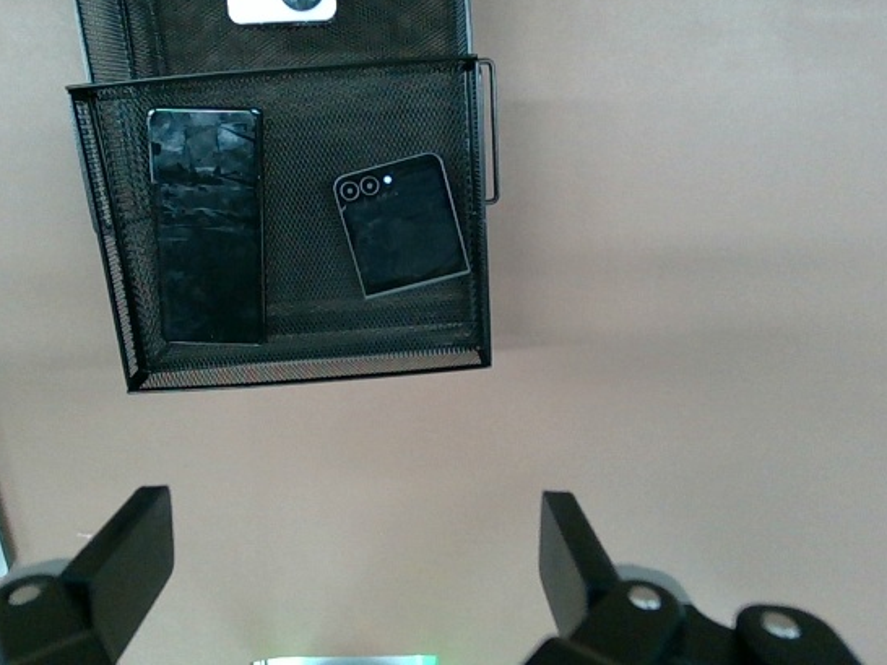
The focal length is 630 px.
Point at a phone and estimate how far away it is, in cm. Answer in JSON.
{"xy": [207, 152], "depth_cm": 39.2}
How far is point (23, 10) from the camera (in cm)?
50.0
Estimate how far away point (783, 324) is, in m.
0.574
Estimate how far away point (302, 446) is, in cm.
59.9
